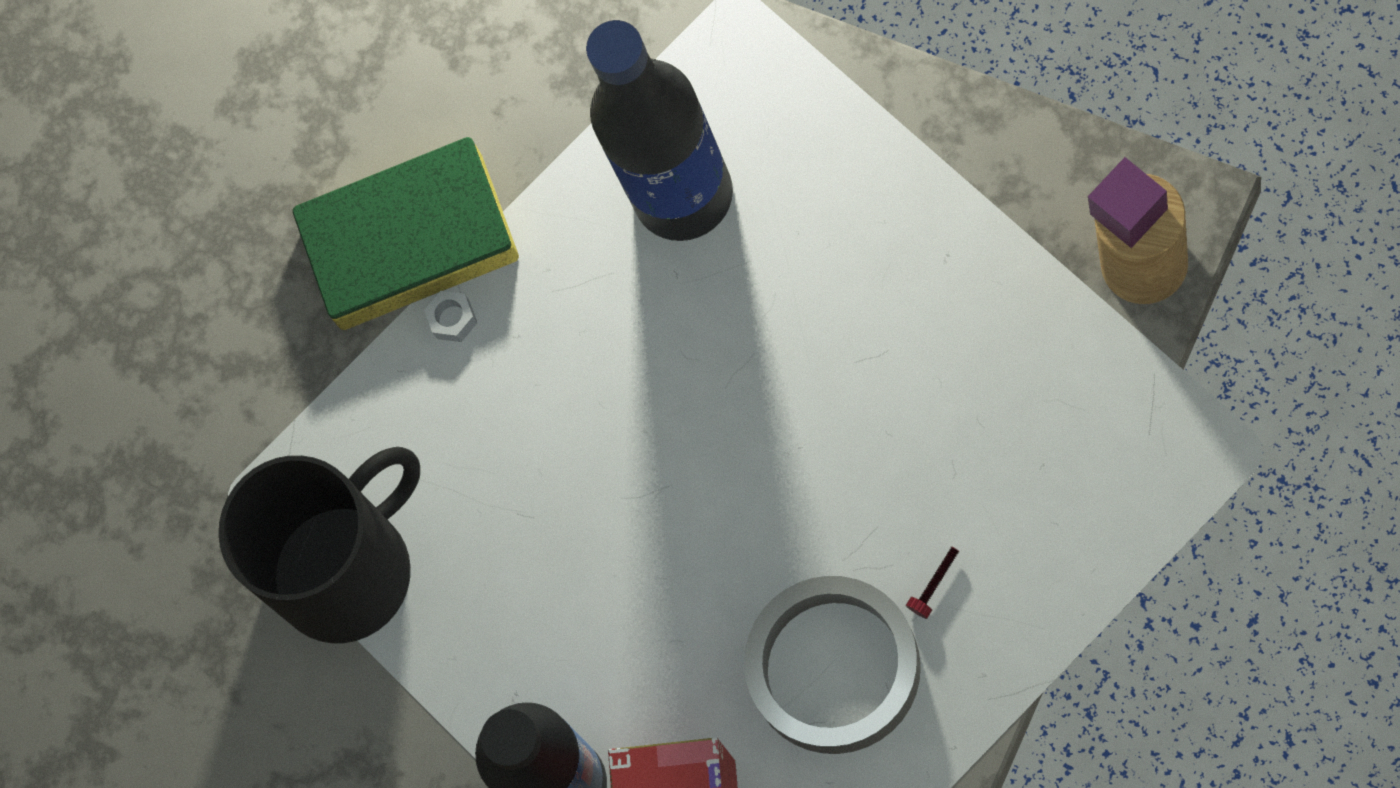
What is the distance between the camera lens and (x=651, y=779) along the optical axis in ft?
6.207

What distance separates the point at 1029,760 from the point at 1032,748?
0.033ft

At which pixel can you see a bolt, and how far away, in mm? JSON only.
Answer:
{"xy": [931, 587], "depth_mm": 1963}

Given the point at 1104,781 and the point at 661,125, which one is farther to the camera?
the point at 1104,781

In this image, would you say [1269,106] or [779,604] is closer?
[779,604]

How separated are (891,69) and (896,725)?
39.2 cm

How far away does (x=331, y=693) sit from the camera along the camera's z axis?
2009 millimetres

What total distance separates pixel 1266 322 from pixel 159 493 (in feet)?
3.842

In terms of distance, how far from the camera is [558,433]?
6.664 ft

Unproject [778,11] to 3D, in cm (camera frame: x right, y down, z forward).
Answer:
(4.7, -22.7, 208.5)

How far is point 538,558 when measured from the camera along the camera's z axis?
6.601 ft

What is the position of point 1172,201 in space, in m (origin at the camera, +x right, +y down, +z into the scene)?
(0.260, -0.106, 1.927)

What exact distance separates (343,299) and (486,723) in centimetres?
31.9

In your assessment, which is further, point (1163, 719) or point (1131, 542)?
point (1163, 719)

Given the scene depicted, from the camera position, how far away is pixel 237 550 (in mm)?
1949

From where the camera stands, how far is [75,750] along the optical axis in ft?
6.635

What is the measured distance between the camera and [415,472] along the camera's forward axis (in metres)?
1.984

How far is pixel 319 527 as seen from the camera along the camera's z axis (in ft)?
6.670

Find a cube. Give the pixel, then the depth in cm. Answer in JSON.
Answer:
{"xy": [1128, 202], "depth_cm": 189.9}
